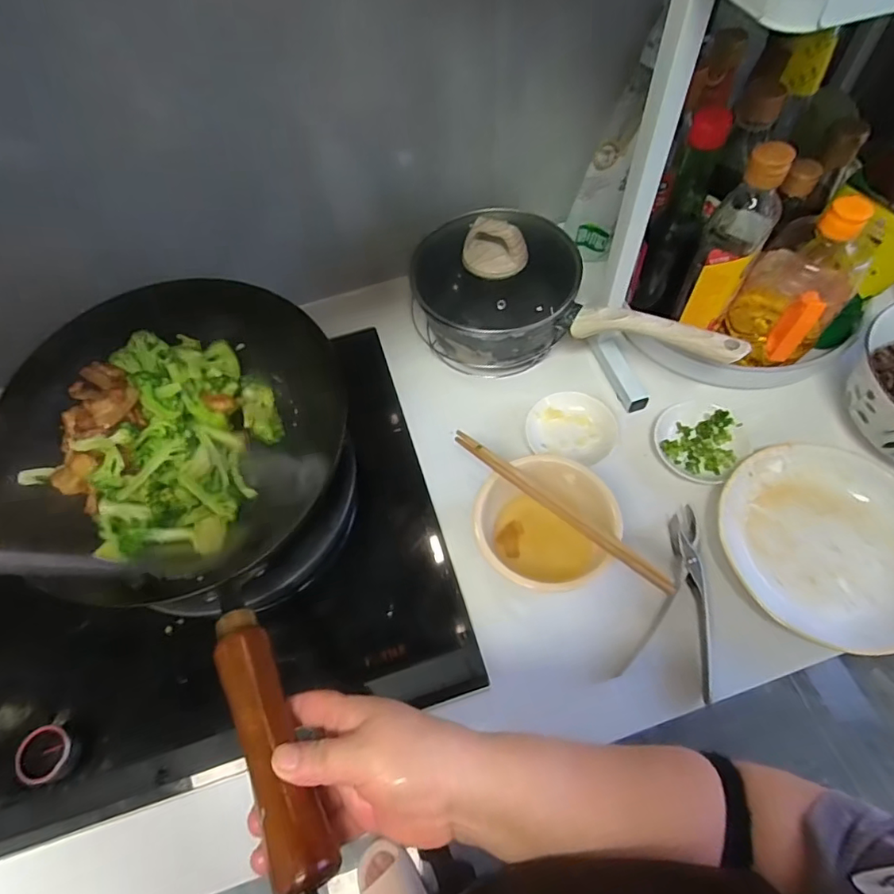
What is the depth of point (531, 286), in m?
0.520
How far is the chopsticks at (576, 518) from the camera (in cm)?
48.5
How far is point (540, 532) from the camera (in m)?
0.480
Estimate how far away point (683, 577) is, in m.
0.482
